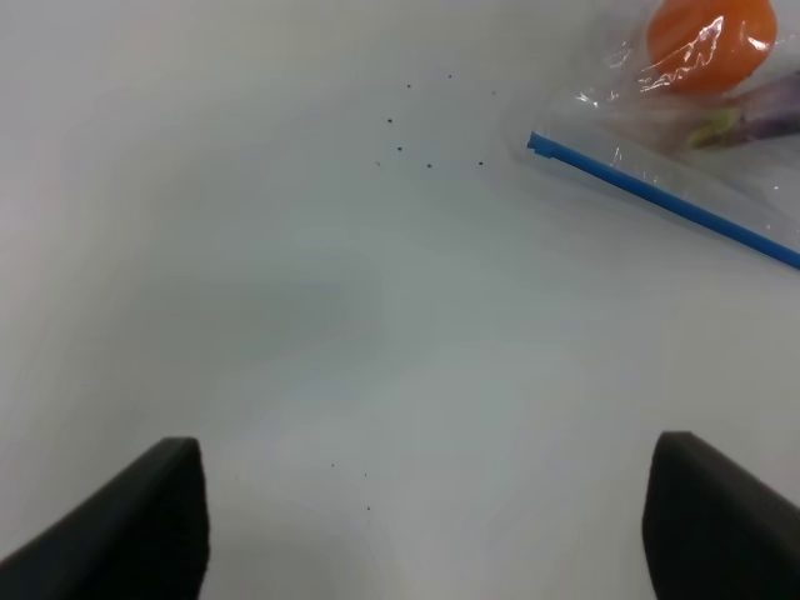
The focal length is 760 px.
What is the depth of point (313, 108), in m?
0.403
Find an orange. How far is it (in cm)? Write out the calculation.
Location: (706, 43)
Opposite edges: (648, 48), (771, 48)
Apparent size = 771 − 648 = 123 px
Actual size ≈ 6.0 cm
Distance = focal length × actual size / apparent size = 760 × 6.0 / 123 = 37.1 cm
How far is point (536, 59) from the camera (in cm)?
41.3
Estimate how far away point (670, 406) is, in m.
0.341
